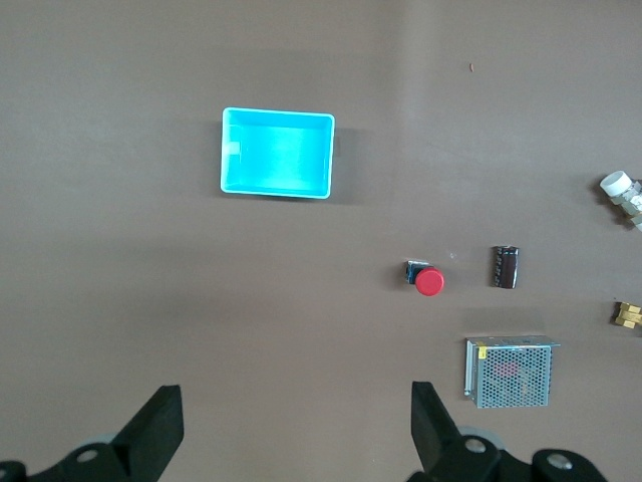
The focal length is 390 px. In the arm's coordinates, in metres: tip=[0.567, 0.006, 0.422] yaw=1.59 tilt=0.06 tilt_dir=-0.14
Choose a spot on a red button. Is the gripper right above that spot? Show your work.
Red button: pixel (428, 281)
Where the gripper would land: (320, 245)
Gap right in the picture ≈ 0.146 m
Gap up in the picture ≈ -0.041 m
Picture right, in the arm's axes = (cos(yaw), sin(yaw)) = (cos(1.59), sin(1.59)) = (-0.019, 1.000)
Picture up, in the arm's axes = (-sin(yaw), cos(yaw)) = (-1.000, -0.019)
Move = gap right × picture right + gap up × picture up = 0.146 × (-0.019, 1.000) + (-0.041) × (-1.000, -0.019) = (0.038, 0.147) m
Target = tip + move = (0.567, 0.006) + (0.038, 0.147) = (0.605, 0.153) m
Length of the move = √(0.038² + 0.147²) = 0.152 m
Lined up (within 0.02 m)? 0.152 ≥ 0.02, so no
